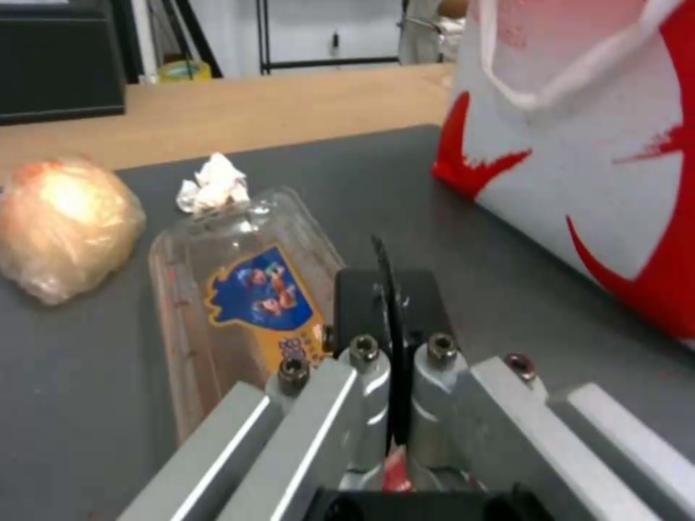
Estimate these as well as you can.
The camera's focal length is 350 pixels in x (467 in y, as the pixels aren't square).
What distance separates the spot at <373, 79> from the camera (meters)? Approximately 0.673 meters.
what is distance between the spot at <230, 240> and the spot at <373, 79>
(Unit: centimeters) The distance is about 50.0 centimeters.
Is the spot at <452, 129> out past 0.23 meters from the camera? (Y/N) Y
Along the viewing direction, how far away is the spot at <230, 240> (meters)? Estimated at 0.261 meters.
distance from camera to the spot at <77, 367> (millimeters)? 202 millimeters.
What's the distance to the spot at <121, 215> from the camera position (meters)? It's 0.250 meters away.
